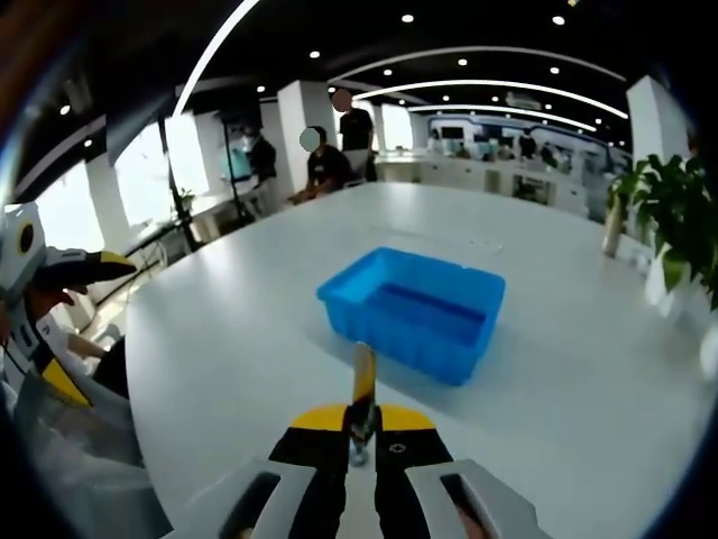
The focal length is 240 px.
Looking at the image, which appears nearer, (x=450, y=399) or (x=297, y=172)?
(x=450, y=399)

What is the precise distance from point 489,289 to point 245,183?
7.572 ft

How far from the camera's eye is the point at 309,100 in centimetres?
279.5

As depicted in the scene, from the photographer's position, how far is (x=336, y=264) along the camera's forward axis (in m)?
0.408

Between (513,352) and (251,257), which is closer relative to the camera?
(513,352)

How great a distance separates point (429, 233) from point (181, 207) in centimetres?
91.2

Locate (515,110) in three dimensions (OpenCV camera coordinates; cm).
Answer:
(314.4, -360.1, 308.8)

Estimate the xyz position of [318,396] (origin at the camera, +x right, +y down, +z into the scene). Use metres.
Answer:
(-0.040, 0.101, 0.196)

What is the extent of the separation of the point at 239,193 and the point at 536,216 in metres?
2.174

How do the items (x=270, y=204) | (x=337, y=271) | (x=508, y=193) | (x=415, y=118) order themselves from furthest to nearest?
(x=415, y=118) > (x=508, y=193) > (x=270, y=204) > (x=337, y=271)

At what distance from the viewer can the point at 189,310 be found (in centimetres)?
33.5

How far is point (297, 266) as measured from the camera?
1.370ft

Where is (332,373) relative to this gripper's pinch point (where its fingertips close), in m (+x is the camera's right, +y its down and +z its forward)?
(-0.033, 0.023, 0.093)

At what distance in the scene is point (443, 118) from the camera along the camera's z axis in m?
4.282

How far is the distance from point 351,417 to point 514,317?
0.249 m

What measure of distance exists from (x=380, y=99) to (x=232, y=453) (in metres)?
6.090

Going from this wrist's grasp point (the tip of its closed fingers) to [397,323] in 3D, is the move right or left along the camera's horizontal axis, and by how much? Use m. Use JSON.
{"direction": "right", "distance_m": 0.026}

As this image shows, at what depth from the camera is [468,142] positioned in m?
4.094

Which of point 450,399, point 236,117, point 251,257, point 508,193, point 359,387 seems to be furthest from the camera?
point 508,193

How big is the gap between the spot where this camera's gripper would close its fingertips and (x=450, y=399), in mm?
97

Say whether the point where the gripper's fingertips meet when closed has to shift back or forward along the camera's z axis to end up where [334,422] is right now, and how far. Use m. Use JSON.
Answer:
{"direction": "back", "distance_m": 0.044}

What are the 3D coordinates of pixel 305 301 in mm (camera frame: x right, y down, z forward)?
(-79, 22, 325)

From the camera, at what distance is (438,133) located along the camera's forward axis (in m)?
4.224

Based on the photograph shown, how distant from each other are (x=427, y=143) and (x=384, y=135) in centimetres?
104.1

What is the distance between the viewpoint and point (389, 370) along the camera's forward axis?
215 mm

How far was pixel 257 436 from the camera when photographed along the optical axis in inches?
6.35

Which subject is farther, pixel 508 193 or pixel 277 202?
pixel 508 193
